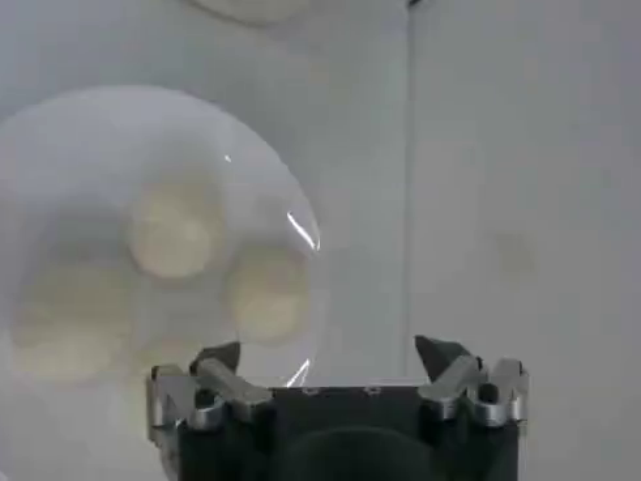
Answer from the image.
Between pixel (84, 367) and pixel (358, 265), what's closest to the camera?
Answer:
pixel (84, 367)
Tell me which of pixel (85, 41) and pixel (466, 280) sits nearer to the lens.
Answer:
pixel (85, 41)
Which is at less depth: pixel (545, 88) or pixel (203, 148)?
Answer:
pixel (203, 148)
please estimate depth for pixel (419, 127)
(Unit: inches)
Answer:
22.3 inches
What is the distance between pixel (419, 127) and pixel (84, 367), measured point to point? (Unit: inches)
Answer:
18.4 inches
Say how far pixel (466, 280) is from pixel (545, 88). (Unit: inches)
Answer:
8.8 inches
